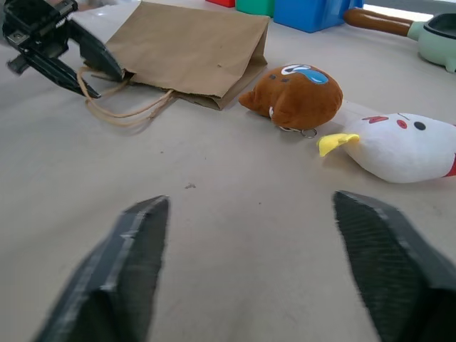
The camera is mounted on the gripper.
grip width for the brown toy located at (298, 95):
7.8 cm
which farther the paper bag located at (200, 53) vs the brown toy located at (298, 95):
the paper bag
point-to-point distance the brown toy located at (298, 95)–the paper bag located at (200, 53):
16.4 cm
